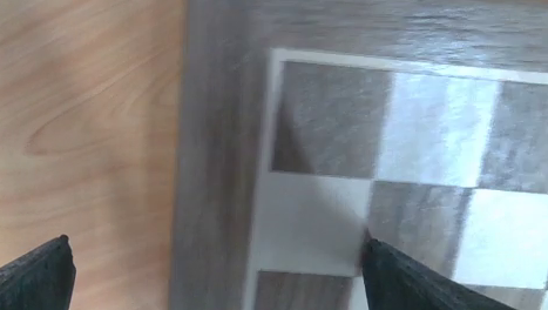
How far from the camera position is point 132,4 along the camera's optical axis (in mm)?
152

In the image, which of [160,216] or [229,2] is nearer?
[229,2]

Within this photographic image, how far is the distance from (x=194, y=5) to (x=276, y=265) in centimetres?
8.3

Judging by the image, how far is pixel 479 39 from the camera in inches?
6.01

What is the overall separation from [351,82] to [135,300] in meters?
0.105

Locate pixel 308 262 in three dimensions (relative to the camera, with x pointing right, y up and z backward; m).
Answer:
(0.010, -0.034, -0.161)

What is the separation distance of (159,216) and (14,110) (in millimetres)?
57

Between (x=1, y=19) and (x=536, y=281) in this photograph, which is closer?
(x=1, y=19)

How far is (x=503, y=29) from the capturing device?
0.502 feet

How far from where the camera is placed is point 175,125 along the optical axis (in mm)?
162

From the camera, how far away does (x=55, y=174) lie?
161 mm

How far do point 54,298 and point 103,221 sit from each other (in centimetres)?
4.6

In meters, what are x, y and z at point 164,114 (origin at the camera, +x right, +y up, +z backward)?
(-0.035, 0.013, -0.161)

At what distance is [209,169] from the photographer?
6.15 inches

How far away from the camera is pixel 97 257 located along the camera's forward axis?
0.170 m

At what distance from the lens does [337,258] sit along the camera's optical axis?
0.162 m

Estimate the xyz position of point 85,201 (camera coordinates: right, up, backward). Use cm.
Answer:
(-6.4, -1.6, -16.4)

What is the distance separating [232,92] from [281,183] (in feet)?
0.102

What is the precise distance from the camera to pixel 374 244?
0.474 feet

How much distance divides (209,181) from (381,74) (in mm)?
60
